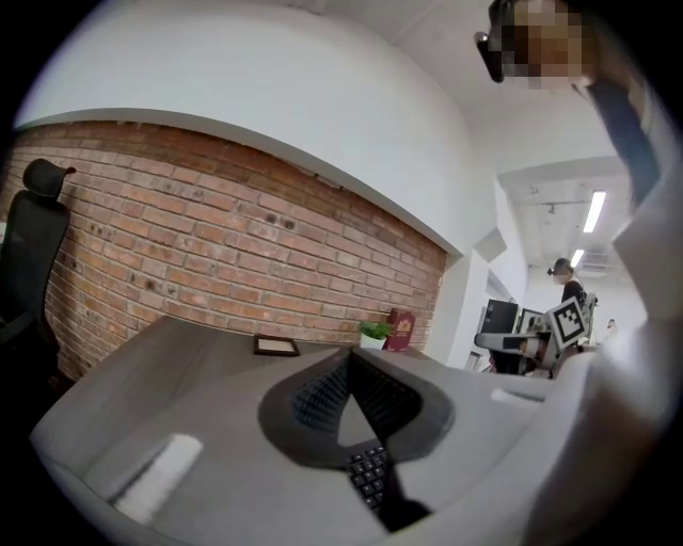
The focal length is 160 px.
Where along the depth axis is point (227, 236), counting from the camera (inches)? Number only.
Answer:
18.9
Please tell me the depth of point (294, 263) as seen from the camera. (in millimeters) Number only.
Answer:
592
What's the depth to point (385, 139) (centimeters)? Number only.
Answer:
55.7
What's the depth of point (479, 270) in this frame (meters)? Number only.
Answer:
0.955
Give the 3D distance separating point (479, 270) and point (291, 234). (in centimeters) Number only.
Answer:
124.1
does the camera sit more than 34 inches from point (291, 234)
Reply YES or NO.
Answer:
NO
